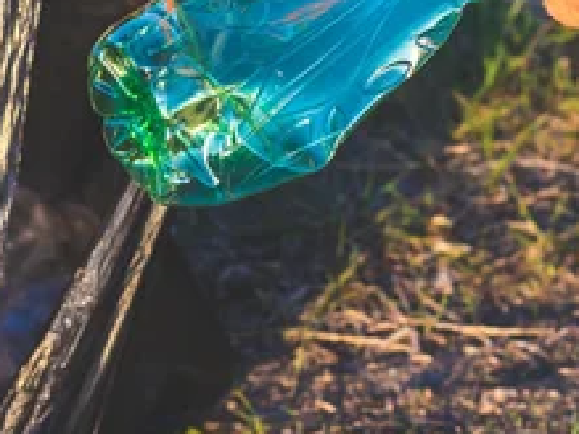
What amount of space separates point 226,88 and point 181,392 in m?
0.56

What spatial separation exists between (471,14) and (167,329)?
0.94 meters

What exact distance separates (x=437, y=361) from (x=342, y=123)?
26.0 inches

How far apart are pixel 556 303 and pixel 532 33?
55 centimetres

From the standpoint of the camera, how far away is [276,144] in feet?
5.88

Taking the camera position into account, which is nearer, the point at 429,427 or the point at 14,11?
the point at 14,11

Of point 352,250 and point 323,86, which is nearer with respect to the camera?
point 323,86

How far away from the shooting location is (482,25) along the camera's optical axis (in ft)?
9.34

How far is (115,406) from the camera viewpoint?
2119mm

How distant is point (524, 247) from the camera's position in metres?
2.55

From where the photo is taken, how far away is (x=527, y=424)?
2287mm

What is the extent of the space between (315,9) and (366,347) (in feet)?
2.37

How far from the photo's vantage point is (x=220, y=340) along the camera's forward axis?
2251 mm

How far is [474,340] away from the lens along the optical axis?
2420 millimetres

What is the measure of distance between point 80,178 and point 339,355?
52 centimetres

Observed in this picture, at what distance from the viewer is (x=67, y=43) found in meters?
2.00

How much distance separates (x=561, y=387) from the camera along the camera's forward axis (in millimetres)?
2339

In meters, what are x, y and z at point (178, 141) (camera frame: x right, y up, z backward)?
(-0.11, 0.07, -1.82)

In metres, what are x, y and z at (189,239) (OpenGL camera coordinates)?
(-0.14, -0.03, -2.55)

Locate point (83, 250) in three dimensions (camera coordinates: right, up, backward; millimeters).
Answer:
(-222, -36, -2006)

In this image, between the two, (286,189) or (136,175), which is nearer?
(136,175)
